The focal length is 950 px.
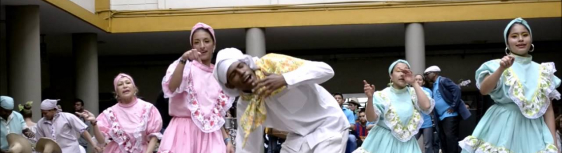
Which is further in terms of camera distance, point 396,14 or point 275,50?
point 275,50

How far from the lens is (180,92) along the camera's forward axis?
7.74m

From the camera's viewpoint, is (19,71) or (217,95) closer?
(217,95)

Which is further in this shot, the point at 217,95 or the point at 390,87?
the point at 390,87

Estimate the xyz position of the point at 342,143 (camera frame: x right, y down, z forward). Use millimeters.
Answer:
(409, 443, 6297)

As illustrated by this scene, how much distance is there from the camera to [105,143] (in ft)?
29.8

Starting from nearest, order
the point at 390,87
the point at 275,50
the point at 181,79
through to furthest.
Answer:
1. the point at 181,79
2. the point at 390,87
3. the point at 275,50

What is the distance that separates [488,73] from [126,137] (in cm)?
336

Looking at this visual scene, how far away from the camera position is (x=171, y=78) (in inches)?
303

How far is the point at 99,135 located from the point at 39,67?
8542mm

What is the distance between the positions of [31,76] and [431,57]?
11618 mm

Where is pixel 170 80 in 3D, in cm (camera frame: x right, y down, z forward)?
(-89, 3, 771)

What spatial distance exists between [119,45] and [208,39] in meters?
15.7

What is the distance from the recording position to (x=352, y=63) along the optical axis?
25484mm

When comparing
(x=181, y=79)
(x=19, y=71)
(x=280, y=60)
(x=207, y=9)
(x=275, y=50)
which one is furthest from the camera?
(x=275, y=50)

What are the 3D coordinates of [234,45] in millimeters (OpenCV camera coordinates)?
(-1135, -765, 23484)

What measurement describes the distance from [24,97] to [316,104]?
36.9ft

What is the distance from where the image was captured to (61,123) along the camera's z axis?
1307 centimetres

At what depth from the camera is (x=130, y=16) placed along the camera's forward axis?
19812mm

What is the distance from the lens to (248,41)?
1975 cm

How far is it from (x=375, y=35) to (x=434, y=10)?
296cm

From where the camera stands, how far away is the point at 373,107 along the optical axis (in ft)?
30.7

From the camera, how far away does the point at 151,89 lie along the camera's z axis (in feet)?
86.0
